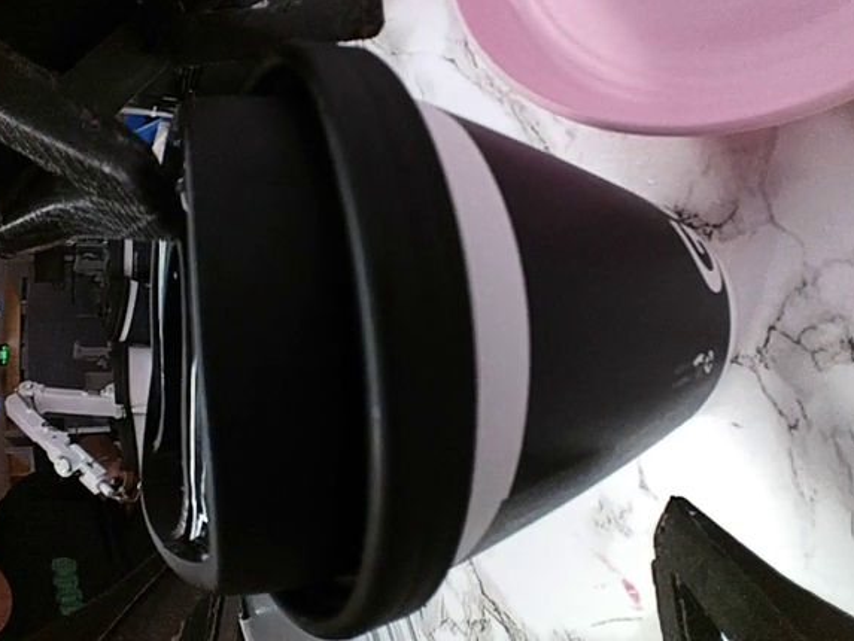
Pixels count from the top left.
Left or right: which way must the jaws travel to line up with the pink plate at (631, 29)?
right
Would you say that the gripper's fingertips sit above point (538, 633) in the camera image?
yes
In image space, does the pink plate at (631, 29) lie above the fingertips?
yes
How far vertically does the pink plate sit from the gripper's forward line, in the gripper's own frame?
up: 10 centimeters
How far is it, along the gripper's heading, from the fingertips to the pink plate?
9 centimeters
